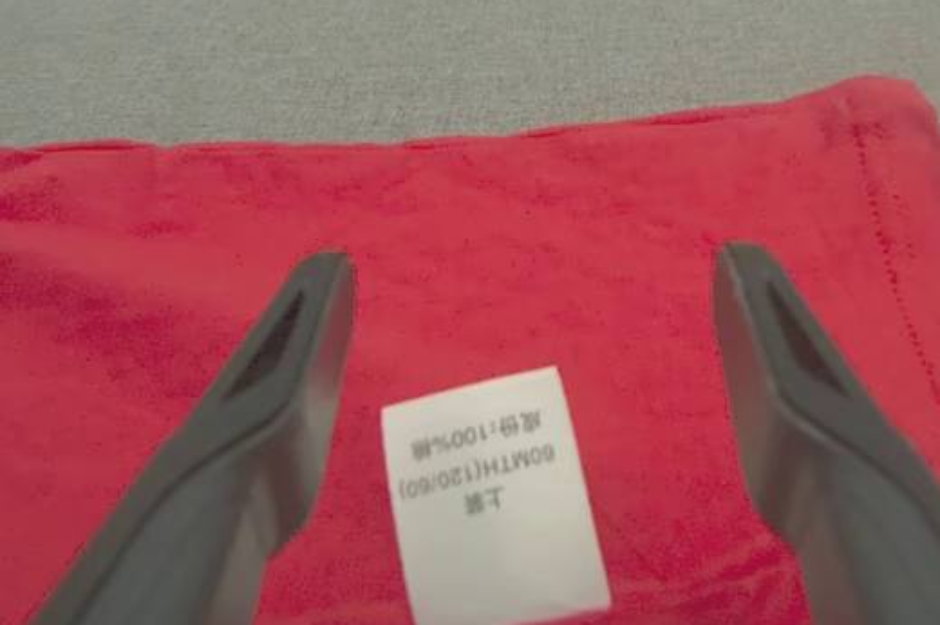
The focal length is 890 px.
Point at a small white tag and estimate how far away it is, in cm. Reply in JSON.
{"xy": [492, 513], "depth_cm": 11.3}
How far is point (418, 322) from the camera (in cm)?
17.1
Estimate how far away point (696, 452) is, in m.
0.142
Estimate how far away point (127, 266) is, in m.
0.185
